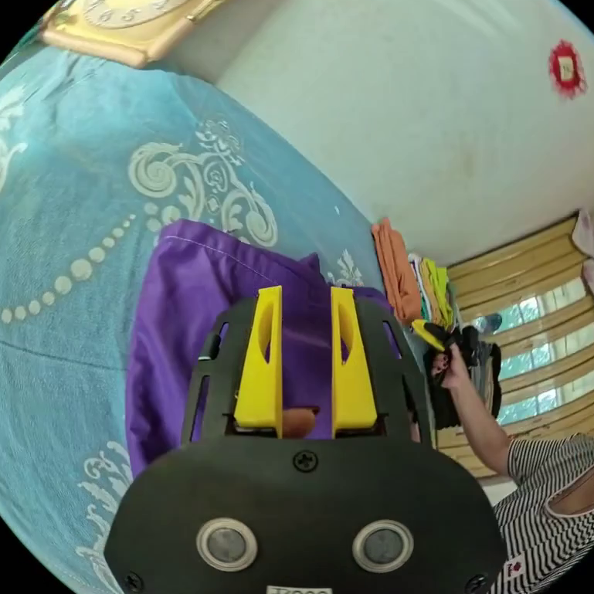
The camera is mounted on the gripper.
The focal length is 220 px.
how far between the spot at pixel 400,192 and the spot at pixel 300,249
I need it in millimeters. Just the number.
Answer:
673
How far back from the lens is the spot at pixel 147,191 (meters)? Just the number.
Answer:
0.206
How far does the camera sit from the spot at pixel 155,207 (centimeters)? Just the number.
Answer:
21.3
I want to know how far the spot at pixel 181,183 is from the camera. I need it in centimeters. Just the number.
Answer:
24.8
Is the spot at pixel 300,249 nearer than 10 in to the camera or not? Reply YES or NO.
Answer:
NO.
